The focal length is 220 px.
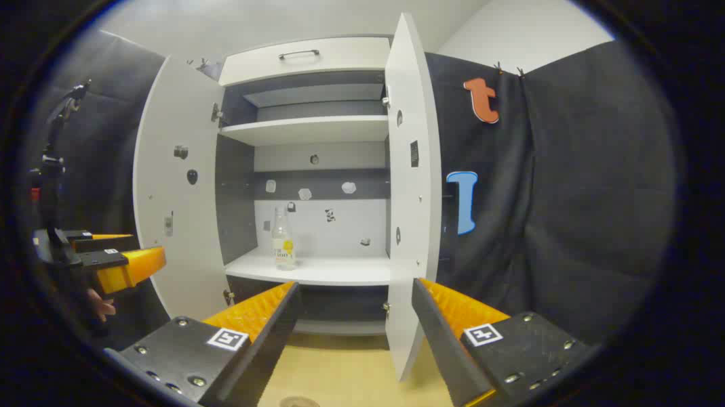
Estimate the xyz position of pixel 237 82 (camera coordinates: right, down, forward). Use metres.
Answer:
(-0.344, -0.376, 0.436)

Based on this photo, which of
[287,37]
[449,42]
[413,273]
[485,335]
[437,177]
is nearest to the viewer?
[485,335]

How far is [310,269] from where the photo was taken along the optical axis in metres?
0.61

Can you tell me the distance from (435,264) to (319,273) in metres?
0.41

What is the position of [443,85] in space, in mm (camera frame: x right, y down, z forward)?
(397, -634, 846)

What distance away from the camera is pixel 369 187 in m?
0.80

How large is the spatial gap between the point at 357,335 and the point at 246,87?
3.146ft

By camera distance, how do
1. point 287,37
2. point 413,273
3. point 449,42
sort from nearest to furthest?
1. point 413,273
2. point 287,37
3. point 449,42

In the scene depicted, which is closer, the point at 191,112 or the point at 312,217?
the point at 191,112

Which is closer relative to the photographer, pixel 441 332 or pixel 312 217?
pixel 441 332

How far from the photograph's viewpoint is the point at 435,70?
33.18 inches

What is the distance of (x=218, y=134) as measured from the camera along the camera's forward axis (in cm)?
46.4

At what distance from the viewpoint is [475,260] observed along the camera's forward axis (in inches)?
35.43

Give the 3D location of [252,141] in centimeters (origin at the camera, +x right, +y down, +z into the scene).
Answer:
(-37.0, -23.7, 63.8)

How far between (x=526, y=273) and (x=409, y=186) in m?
1.03

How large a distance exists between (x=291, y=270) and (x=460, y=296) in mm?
566

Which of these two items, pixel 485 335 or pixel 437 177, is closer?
pixel 485 335

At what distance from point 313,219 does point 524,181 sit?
3.339 feet

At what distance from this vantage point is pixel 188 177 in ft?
1.16

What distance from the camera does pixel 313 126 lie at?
0.54 metres

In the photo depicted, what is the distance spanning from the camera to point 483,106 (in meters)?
0.86

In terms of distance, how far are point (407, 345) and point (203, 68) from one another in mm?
1413

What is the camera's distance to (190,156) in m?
0.35
